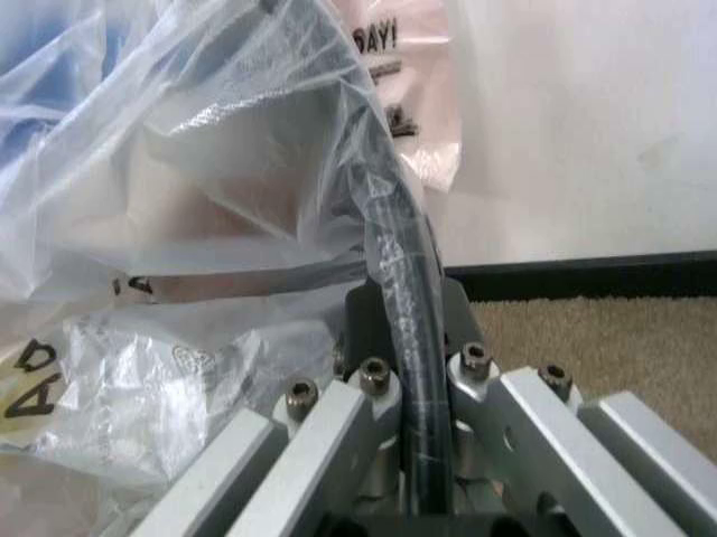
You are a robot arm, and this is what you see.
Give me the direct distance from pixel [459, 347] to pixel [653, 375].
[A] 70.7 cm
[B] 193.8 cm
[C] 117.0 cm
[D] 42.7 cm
D
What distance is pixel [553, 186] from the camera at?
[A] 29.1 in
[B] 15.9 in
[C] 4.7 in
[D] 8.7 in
B
